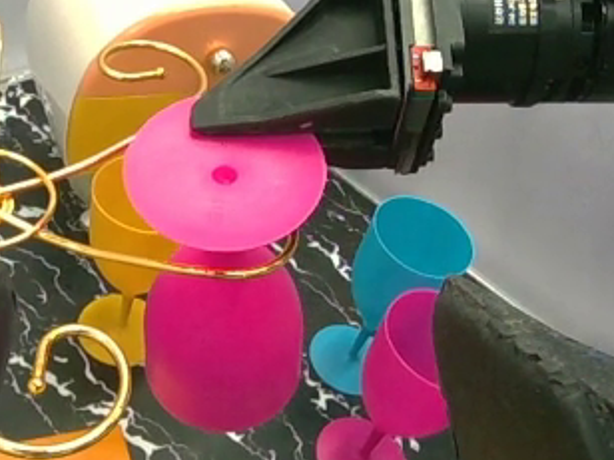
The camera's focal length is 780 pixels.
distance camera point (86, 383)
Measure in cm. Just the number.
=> 61.3
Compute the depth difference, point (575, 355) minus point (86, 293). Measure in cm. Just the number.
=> -57.0
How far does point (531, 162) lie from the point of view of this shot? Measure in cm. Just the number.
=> 79.6
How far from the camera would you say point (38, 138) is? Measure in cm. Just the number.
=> 79.1
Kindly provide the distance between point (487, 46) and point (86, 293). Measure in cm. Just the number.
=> 47.1
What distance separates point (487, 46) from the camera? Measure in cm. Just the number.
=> 30.5
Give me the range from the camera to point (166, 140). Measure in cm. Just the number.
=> 30.0
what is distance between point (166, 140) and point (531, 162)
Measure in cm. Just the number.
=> 56.8
